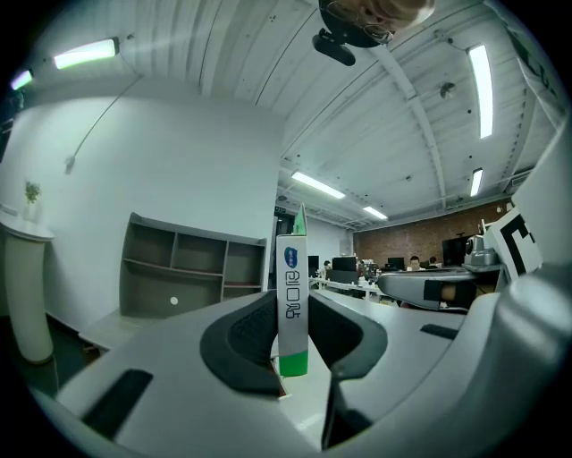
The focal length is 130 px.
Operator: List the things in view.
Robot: A white and green box, black gripper fingers, a grey shelf unit, a potted plant, desks, monitors and ceiling lights.
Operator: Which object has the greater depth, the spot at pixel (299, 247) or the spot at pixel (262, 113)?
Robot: That would be the spot at pixel (262, 113).
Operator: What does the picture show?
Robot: A gripper with black fingers holds a slim white and green box upright in an office-like room.
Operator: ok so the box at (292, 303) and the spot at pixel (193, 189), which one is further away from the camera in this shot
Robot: I'd go with the spot at pixel (193, 189).
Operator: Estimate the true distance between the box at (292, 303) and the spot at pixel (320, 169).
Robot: ~265.2 centimetres
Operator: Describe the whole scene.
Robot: A wide fisheye view shows black gripper fingers around an upright white and green box. Behind it are a pale wall, an empty grey shelf unit and a small plant on a white stand. Desks with monitors and a brown brick-like wall are in the background, under long bright ceiling lights.
